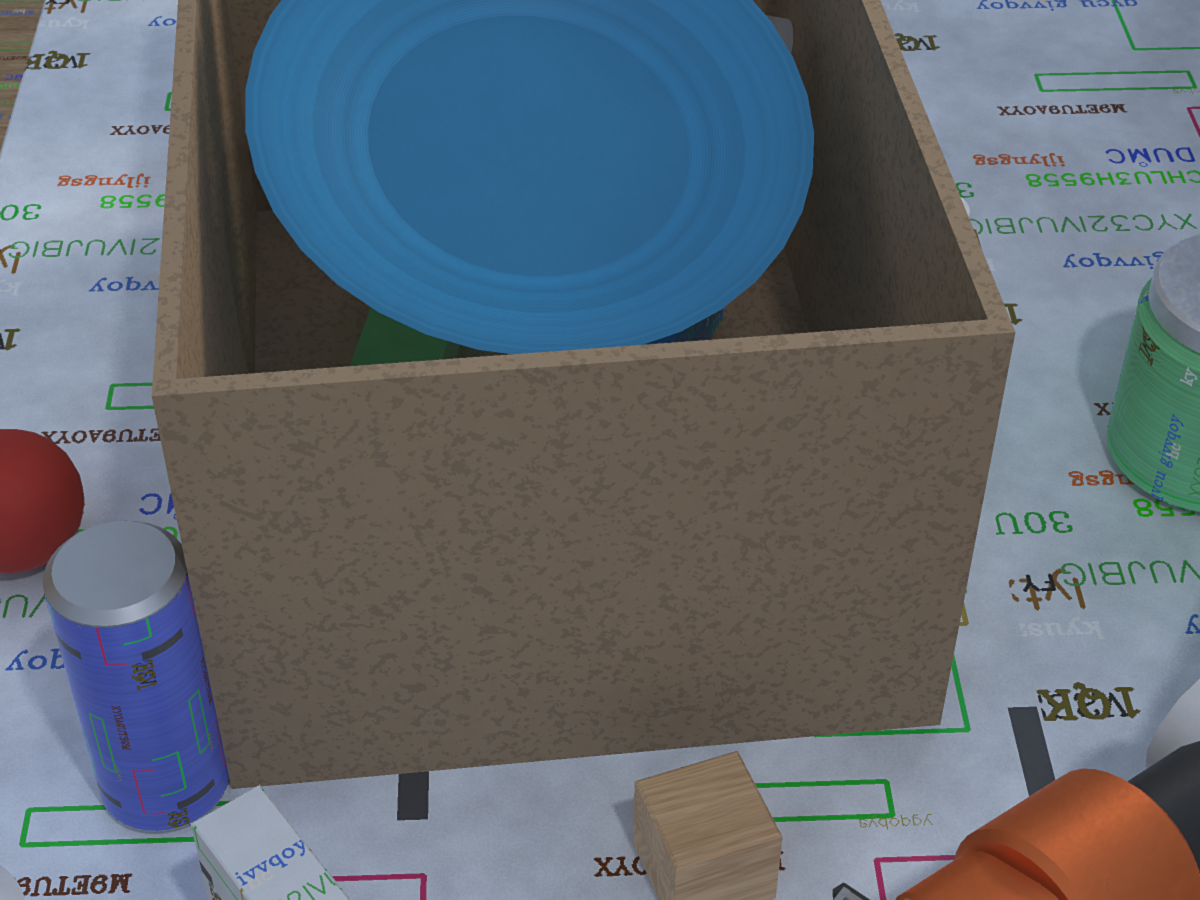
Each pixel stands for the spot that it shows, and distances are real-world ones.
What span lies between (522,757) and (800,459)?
194 millimetres

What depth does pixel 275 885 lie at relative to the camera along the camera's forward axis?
700 mm

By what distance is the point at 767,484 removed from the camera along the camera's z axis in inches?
29.39

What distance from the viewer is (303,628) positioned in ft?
2.532

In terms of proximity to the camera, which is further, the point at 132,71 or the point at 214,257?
the point at 132,71

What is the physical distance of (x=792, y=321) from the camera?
1.048 meters

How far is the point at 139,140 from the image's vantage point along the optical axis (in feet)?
3.831

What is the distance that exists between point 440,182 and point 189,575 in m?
0.206

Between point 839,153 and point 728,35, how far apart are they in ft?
0.283

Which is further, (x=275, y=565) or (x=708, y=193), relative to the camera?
(x=708, y=193)

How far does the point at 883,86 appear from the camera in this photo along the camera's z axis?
0.840 metres

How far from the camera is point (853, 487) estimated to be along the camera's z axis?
2.470ft

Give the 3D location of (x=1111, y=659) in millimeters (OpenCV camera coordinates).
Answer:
(225, 92, 887)

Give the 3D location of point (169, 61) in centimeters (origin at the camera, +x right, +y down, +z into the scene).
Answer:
(-26.2, -23.7, 122.8)

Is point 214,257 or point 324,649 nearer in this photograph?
point 324,649

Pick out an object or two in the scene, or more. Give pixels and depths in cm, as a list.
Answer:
- can (138, 673): 74.7 cm

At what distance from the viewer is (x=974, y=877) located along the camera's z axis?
25.02 inches

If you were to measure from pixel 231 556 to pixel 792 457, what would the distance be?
0.209 meters
